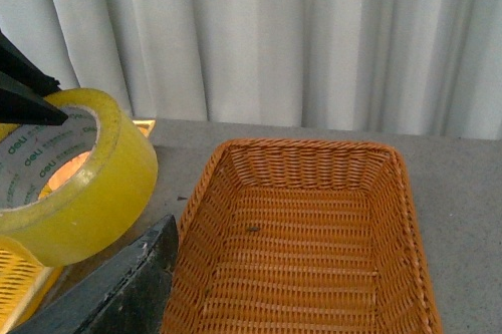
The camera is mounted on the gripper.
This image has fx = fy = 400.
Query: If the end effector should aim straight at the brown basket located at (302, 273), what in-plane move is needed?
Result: 8mm to the left and 263mm down to line up with the brown basket.
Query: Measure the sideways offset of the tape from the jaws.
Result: From here, 146mm to the left.
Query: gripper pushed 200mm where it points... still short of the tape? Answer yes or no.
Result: No.
